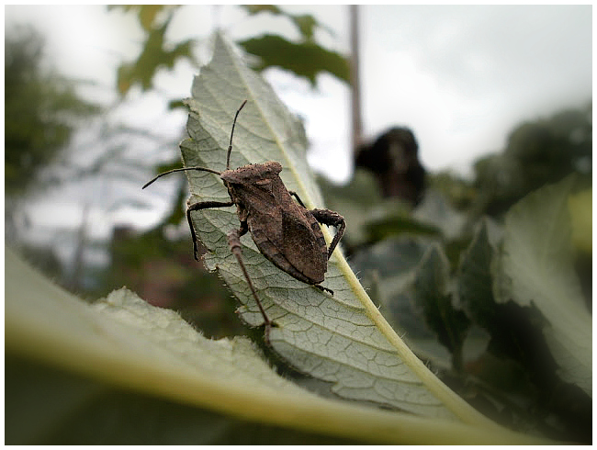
<question>Give an estimate of the overall length of the leaf-footed bug.
A) 49 mm
B) 25 mm
C) 13 mm
D) 94 mm</question>
<answer>B)</answer>
<question>For this image, determine the depth of the green leaf at (286,299).
A) 153 mm
B) 73 mm</question>
<answer>B)</answer>
<question>Need depth of the leaf-footed bug from the camera.
A) 55 mm
B) 81 mm
C) 38 mm
D) 118 mm</question>
<answer>B)</answer>
<question>Now find how far the green leaf at (286,299) is from the leaf-footed bug at (272,221).</question>
<answer>12 mm</answer>
